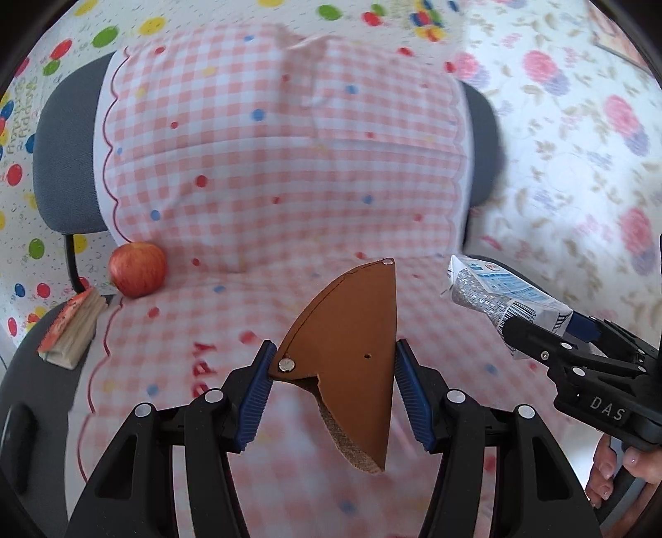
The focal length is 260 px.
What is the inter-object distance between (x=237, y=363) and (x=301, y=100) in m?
0.295

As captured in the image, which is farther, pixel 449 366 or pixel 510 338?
pixel 449 366

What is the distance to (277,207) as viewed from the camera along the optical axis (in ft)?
1.004

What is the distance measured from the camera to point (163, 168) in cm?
22.4

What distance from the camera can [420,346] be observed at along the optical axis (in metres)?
0.235

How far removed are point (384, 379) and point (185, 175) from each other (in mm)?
286

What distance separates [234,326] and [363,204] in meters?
0.239

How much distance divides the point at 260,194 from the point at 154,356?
21.3cm

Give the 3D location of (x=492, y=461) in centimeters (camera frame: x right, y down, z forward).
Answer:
(12.6, 14.2, 13.5)

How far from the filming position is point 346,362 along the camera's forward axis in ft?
0.349

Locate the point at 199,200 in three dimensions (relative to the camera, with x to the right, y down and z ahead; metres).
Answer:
(-0.159, -0.097, 0.261)

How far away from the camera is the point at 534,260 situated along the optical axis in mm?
520

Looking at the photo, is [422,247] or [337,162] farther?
[422,247]

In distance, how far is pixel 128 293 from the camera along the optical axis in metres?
0.236

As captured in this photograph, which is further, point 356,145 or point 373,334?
point 356,145

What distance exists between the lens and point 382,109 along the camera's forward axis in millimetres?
295

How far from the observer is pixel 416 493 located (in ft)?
0.398

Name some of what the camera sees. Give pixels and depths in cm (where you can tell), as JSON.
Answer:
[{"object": "grey office chair", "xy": [62, 137]}, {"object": "smooth red apple", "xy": [137, 269], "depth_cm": 23.3}, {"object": "brown leather pouch", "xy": [352, 352], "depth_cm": 11.1}, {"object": "pink gingham cloth", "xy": [290, 174], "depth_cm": 28.5}, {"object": "thick paper notepad", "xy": [75, 331]}]
